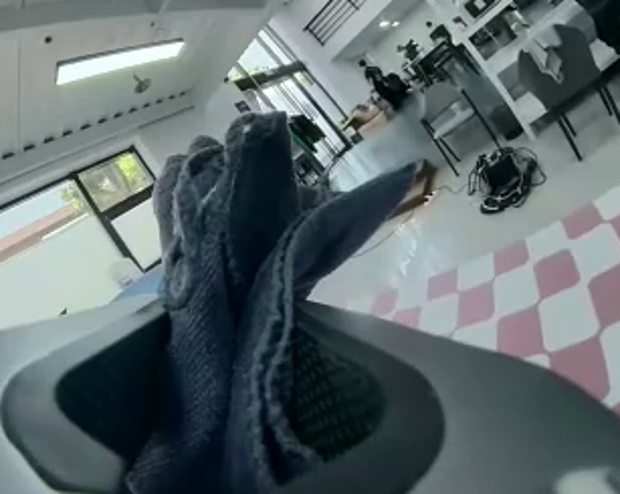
Give an estimate of the distance between the spot at 73,289 and the spot at 316,164. In cm, please. Tell me briefly.
=> Around 433 centimetres.
what depth is the spot at 404,214 at
In cm, please. Tell me briefly.
=> It's roughly 306 centimetres from the lens.
Looking at this photo, what's the depth of the spot at 398,257 (cm)? Tell me briefly.
=> The camera is 258 centimetres from the spot at 398,257.
How far into the scene is the spot at 415,236, counting from the camera (cm)? Tell me briefly.
=> Around 264 centimetres.
distance the spot at 495,130 and the spot at 398,257
In cm, please. Tell me briefly.
=> Estimated: 146 centimetres.
If I'm looking through this camera, how far away is the spot at 142,170 (cm)? Tell me briefly.
=> Looks like 366 centimetres.
